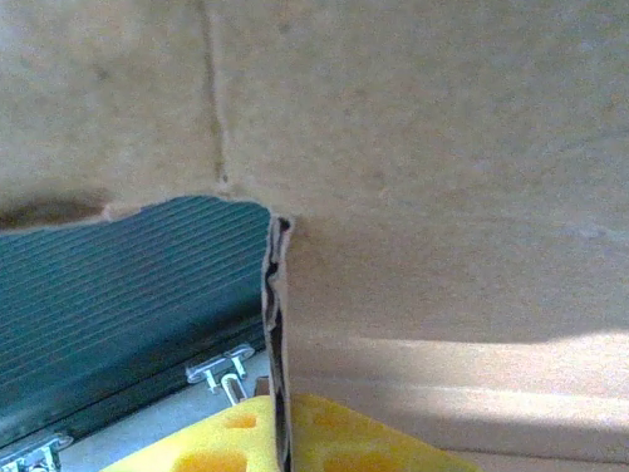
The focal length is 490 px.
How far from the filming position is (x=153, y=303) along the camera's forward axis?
22.4cm

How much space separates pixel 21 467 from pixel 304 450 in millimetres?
211

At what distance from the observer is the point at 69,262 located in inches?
9.29

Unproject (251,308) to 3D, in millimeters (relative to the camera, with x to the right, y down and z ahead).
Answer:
(-30, 34, 230)

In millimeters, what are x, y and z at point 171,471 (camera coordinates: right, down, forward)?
(-19, 31, 64)

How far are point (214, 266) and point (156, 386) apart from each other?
0.06 metres

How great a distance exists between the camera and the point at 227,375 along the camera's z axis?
0.24m

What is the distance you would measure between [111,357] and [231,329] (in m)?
0.06

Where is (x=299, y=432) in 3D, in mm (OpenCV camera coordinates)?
(-2, 30, 75)

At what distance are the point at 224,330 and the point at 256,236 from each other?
0.160 feet

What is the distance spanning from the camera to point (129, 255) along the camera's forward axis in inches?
9.38

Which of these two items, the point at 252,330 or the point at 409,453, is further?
the point at 252,330

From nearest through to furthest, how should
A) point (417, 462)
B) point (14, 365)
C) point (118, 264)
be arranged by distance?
point (417, 462) < point (14, 365) < point (118, 264)

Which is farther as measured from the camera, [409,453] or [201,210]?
[201,210]

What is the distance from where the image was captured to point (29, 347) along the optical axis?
0.21 m

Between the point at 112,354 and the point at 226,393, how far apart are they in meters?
0.07

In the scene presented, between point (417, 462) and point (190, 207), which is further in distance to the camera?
point (190, 207)

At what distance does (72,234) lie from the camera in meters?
0.25

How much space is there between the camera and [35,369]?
0.676 ft

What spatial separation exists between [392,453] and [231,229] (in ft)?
0.62

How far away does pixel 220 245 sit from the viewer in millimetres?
242

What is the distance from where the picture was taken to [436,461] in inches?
2.67

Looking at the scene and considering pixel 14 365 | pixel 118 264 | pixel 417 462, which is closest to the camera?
pixel 417 462
